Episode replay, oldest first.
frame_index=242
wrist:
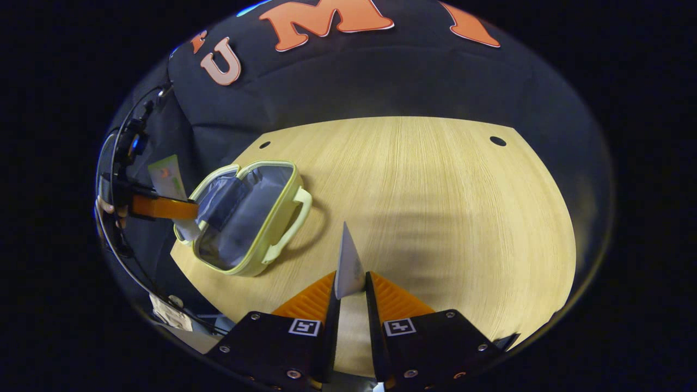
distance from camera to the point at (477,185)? The point at (477,185) sits 11.5 inches from the camera.
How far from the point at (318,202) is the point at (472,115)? The actual distance between the point at (472,115) and the point at (318,202) is close to 23.0 inches.
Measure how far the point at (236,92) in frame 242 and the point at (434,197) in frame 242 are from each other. A string stretched from the point at (236,92) in frame 242 to the point at (434,197) in frame 242 would measure 33.5 inches.
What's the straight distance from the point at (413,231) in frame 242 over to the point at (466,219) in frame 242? The segment joining the point at (413,231) in frame 242 and the point at (466,219) in frame 242 has a length of 4.1 inches.
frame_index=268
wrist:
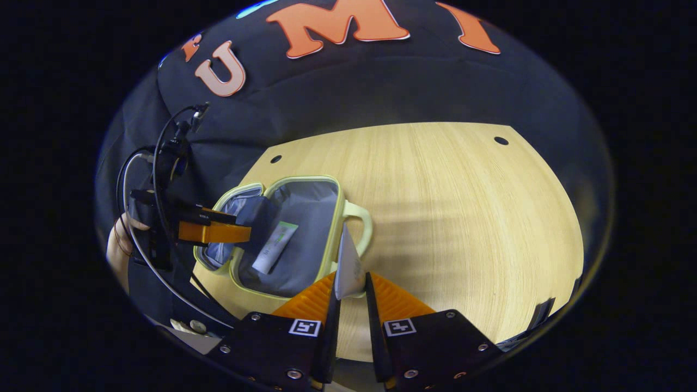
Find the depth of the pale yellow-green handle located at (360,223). By my estimate, the pale yellow-green handle located at (360,223) is 14.2 inches from the camera.
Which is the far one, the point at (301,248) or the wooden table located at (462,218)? From the camera's viewpoint, the farther of the point at (301,248) and the wooden table located at (462,218) is the point at (301,248).
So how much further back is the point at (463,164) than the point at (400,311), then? Depth-wise, the point at (463,164) exceeds the point at (400,311) by 12.0 inches.
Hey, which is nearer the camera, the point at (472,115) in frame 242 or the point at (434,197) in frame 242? Of the two, the point at (472,115) in frame 242 and the point at (434,197) in frame 242, the one nearest the camera is the point at (434,197) in frame 242.
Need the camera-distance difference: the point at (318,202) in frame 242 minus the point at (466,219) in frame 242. Compared with the point at (466,219) in frame 242, the point at (318,202) in frame 242 is farther from the lens by 4.5 inches.
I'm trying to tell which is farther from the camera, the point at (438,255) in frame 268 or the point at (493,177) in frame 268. Of the point at (438,255) in frame 268 and the point at (493,177) in frame 268, the camera is farther from the point at (493,177) in frame 268.
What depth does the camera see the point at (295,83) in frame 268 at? The z-distance from the camera to the point at (295,83) in frame 268 is 17.6 inches.
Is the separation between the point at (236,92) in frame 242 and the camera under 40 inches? Yes.
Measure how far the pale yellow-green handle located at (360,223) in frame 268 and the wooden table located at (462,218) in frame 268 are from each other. In the real scene, the pale yellow-green handle located at (360,223) in frame 268 and the wooden table located at (462,218) in frame 268 are separated by 8.5 inches, point to point.
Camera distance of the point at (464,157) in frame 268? The range from the camera to the point at (464,157) in frame 268 is 15.7 inches.
